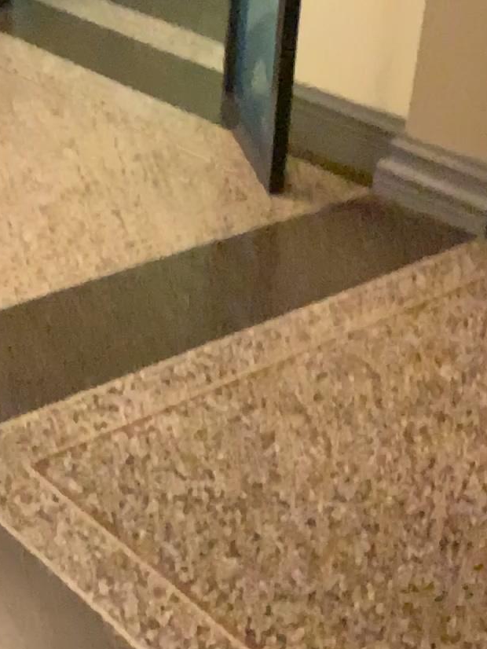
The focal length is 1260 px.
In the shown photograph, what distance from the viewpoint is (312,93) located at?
4.97 metres

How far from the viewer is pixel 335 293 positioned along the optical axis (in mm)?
3919

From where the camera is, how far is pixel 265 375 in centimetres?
343

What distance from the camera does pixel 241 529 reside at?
2.82 metres

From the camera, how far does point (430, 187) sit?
4.49 metres

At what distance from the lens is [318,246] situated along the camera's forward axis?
423cm

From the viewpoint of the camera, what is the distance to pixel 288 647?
2498 mm

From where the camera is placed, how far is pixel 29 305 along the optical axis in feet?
12.1
